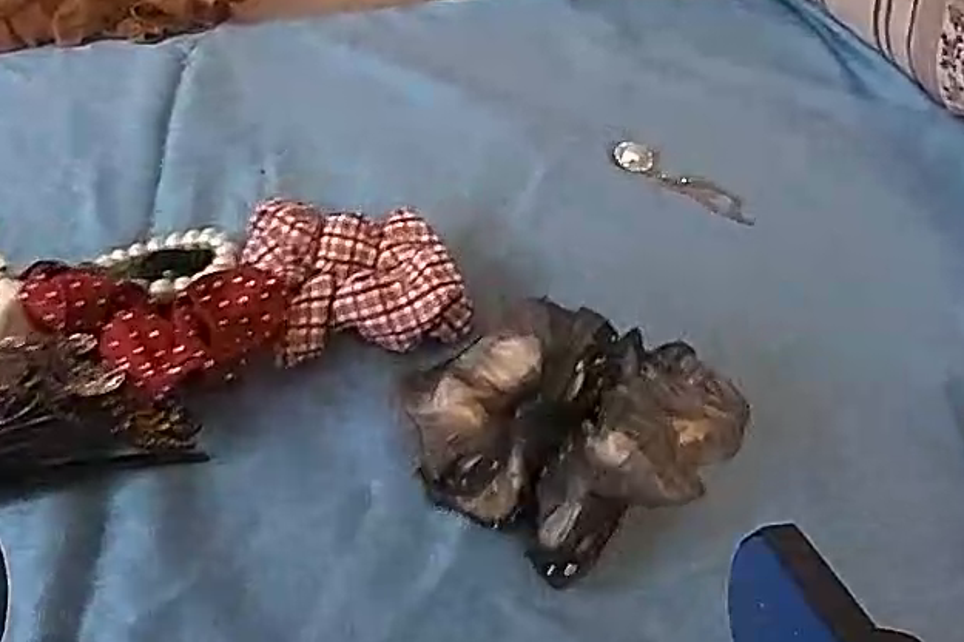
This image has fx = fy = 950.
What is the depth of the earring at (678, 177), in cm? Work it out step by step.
True size ≈ 7.4 cm
Edges: (608, 147), (744, 207)
Size in the image = √((744 − 608)² + (207 − 147)²) = 149 px
Distance from the camera = focal length × true size ÷ size in the image = 950 × 7.4 ÷ 149 = 47.2 cm
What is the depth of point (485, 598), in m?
0.267
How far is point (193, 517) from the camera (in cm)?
29.8
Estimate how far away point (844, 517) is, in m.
0.280
